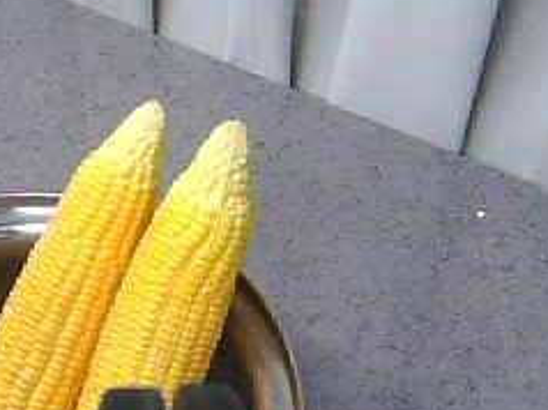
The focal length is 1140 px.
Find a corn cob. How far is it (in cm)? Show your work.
Position in the image: (164, 323)
Edge pixels: (122, 285), (224, 322)
Size in the image = √((224 - 122)² + (322 - 285)²) = 109 px
Physical size ≈ 4.6 cm
Depth = focal length · physical size / size in the image = 1140 · 4.6 / 109 = 48.1 cm
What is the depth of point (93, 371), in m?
0.499
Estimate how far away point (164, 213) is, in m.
0.481
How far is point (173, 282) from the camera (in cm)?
47.6
